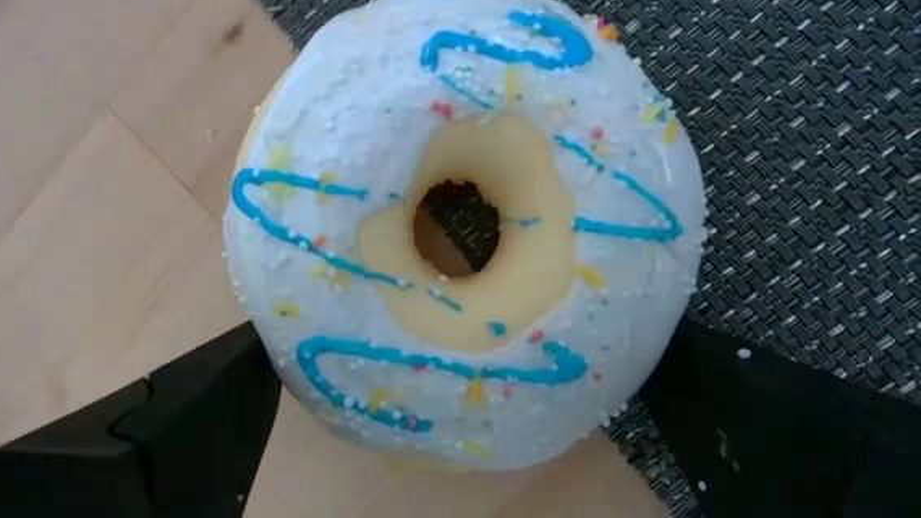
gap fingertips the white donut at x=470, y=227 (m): 0.020
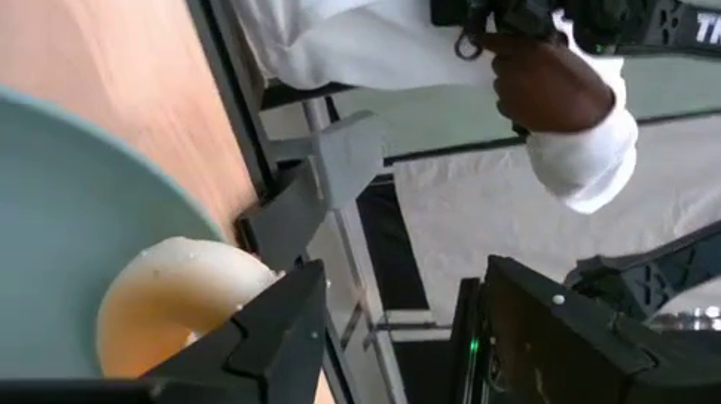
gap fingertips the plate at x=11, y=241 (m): 0.078
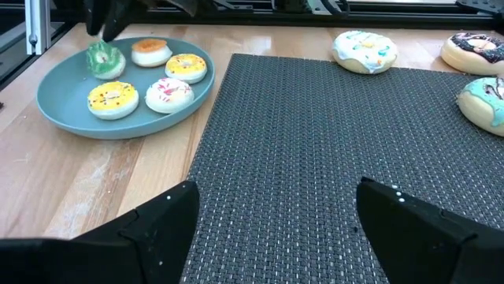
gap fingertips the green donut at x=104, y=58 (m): 0.298
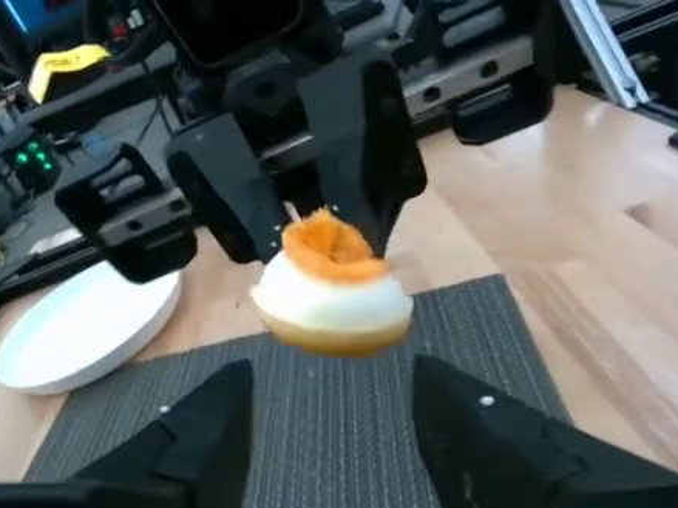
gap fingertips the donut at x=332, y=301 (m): 0.017
